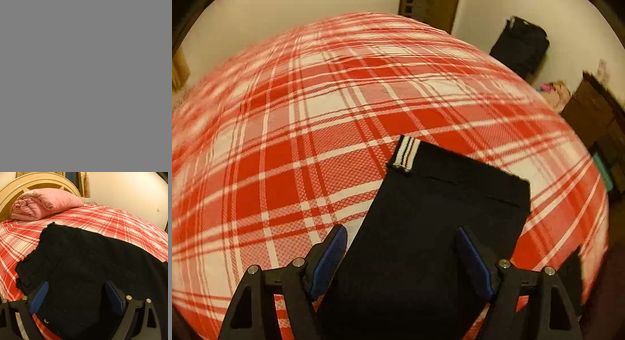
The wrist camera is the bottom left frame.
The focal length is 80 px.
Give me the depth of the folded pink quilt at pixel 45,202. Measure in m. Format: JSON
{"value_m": 0.299}
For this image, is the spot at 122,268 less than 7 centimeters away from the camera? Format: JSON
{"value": false}
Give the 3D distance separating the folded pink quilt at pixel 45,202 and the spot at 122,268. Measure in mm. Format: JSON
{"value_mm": 427}
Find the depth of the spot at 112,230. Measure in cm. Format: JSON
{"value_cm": 28.1}
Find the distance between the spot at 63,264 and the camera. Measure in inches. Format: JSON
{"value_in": 4.6}
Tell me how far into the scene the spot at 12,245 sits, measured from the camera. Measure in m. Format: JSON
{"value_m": 0.194}
